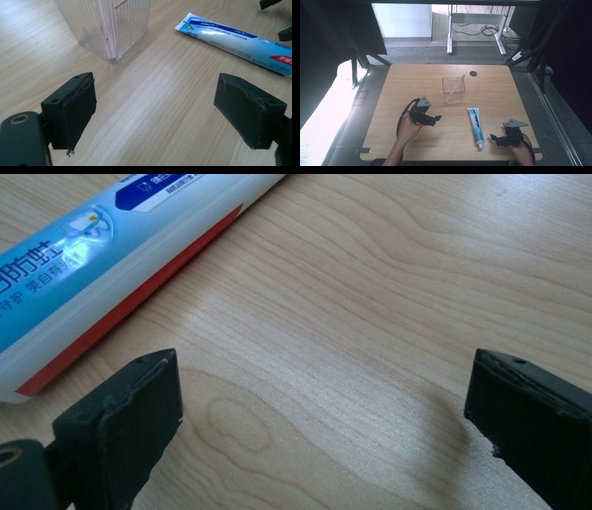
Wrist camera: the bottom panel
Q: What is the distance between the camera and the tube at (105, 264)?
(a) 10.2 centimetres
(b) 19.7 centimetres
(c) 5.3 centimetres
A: (a) 10.2 centimetres
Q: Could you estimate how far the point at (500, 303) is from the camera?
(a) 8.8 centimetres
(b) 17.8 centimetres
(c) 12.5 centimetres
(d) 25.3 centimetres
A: (c) 12.5 centimetres
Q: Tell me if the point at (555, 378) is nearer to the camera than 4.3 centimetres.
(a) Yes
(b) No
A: (b) No
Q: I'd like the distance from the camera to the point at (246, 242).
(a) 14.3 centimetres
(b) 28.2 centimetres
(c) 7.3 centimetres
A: (a) 14.3 centimetres
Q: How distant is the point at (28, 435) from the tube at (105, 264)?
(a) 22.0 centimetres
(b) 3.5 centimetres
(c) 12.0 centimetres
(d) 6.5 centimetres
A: (d) 6.5 centimetres
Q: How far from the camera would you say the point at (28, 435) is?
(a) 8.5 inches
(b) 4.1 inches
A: (b) 4.1 inches
